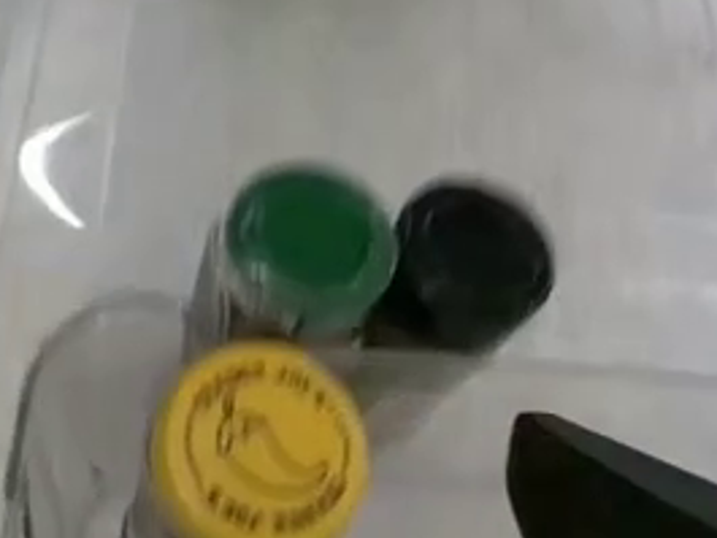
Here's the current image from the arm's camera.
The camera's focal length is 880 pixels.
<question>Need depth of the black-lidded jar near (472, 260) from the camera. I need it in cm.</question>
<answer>~24.2 cm</answer>
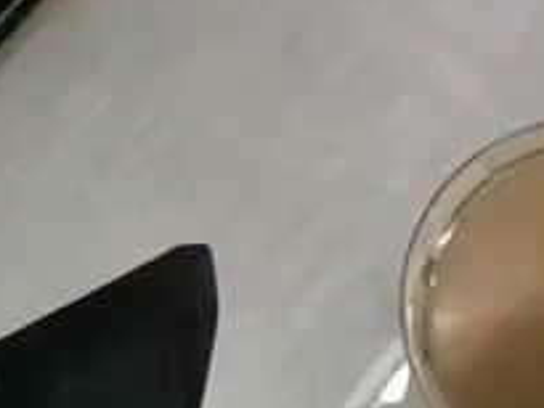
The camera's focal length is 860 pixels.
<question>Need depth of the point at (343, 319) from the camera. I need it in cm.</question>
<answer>~25.1 cm</answer>
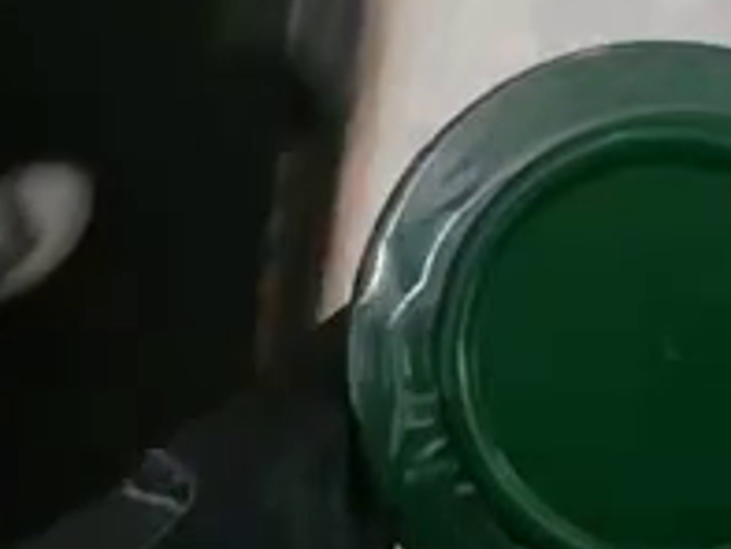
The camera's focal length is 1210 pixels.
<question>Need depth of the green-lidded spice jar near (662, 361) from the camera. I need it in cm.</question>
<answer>~8.3 cm</answer>
